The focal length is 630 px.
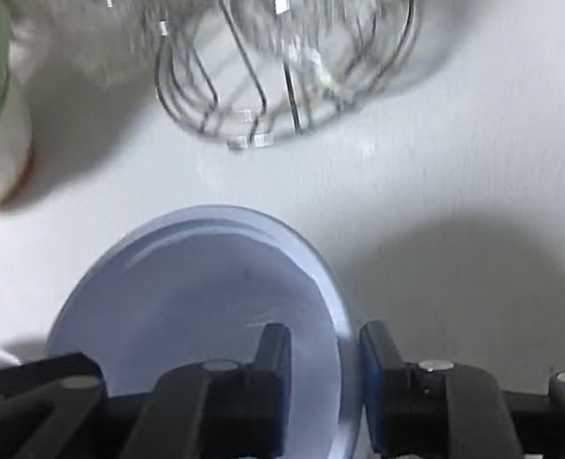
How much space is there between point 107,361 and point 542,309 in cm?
17.8

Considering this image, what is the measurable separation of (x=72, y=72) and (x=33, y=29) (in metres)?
0.070

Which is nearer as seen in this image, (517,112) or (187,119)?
(517,112)

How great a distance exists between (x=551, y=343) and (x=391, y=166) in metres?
0.119

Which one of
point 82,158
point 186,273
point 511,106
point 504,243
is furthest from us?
point 82,158

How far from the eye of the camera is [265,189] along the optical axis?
33.9 centimetres

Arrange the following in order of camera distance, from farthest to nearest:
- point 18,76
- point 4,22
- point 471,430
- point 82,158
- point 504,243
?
1. point 18,76
2. point 82,158
3. point 4,22
4. point 504,243
5. point 471,430

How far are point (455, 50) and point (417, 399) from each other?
0.892 feet

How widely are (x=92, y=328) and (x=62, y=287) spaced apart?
7.45 inches

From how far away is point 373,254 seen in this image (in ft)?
0.983

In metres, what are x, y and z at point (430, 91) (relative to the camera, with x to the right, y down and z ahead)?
(0.078, -0.072, 0.324)

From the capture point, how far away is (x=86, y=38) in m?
0.384

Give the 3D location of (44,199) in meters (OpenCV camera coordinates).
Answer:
(-0.157, -0.018, 0.402)

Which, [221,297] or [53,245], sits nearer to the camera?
[221,297]

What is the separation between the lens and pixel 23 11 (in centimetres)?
36.1

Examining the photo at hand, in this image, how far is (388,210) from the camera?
30.6cm

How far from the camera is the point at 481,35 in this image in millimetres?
327

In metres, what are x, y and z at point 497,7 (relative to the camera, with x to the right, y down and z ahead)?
(0.121, -0.124, 0.331)

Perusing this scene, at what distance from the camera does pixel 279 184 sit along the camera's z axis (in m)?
0.337

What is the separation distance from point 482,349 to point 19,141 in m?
0.299

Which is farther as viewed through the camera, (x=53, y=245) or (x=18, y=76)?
(x=18, y=76)

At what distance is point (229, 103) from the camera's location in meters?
0.374

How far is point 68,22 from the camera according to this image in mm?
371
